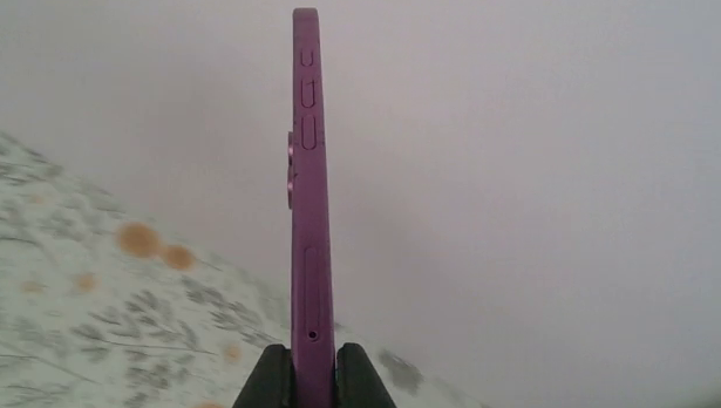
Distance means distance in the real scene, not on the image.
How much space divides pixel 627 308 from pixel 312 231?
450 mm

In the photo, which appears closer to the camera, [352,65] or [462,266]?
[352,65]

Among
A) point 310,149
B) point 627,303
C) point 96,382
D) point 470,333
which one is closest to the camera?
point 310,149

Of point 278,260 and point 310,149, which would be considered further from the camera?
point 278,260

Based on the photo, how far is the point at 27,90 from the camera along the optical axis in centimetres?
41.0

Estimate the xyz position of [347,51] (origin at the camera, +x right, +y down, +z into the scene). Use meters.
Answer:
(-0.010, -0.108, 0.355)

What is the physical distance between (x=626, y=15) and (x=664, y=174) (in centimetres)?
12.5

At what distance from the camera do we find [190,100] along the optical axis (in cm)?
39.5

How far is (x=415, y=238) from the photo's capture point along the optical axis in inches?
17.80

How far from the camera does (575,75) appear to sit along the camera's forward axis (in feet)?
1.14

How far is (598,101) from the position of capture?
0.35 metres

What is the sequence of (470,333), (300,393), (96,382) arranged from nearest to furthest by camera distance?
(300,393) → (96,382) → (470,333)

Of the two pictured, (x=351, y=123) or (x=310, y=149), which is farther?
(x=351, y=123)

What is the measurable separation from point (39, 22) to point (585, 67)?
0.40 meters

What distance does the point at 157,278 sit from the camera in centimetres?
44.1

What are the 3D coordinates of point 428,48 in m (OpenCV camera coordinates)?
(0.046, -0.106, 0.347)

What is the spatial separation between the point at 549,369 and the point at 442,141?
29.2cm

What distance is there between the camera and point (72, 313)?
376 mm

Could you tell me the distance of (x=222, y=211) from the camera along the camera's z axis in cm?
46.4

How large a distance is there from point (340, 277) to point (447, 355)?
0.15 metres

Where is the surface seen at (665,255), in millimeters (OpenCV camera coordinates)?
(242, 41, 426)

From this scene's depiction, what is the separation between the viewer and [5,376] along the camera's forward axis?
32.3cm

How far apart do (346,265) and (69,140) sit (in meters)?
0.28
